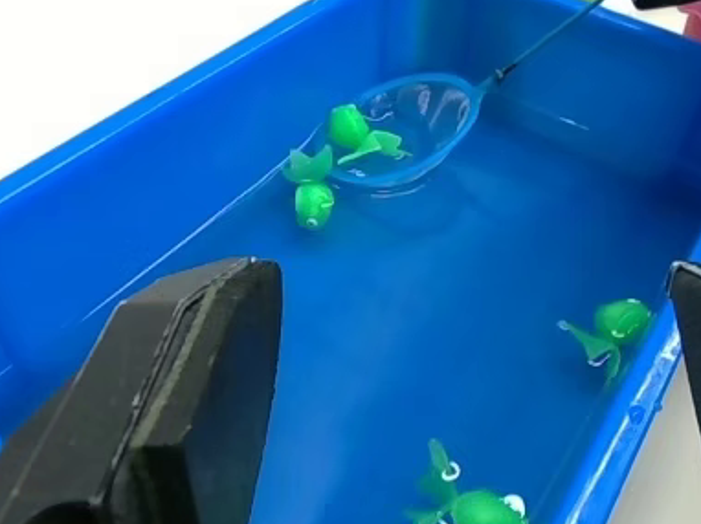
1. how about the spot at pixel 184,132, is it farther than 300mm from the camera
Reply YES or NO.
NO.
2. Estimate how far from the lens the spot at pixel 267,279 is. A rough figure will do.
Looks like 89mm.
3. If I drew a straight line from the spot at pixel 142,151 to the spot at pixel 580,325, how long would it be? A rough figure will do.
They're about 154mm apart.
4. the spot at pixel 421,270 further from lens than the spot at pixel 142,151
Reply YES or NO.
YES.
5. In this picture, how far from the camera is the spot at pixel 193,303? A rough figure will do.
It's 74mm away.
